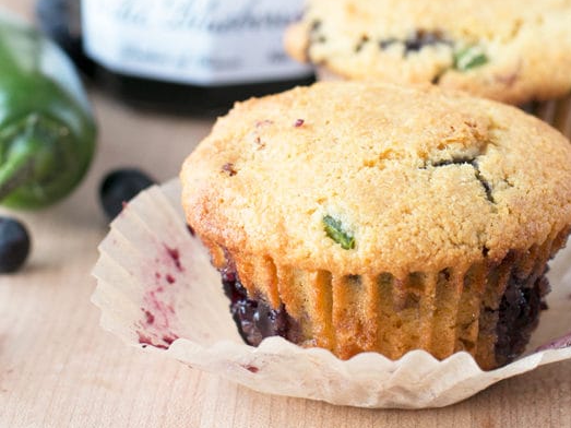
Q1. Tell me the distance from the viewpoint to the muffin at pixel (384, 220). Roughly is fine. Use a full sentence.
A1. The distance from the camera to the muffin at pixel (384, 220) comes out to 33 centimeters.

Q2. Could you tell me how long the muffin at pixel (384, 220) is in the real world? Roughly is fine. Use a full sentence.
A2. The overall length of the muffin at pixel (384, 220) works out to 7 centimeters.

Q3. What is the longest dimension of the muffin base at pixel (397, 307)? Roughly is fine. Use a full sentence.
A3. Lengthwise, the muffin base at pixel (397, 307) comes in at around 6 centimeters.

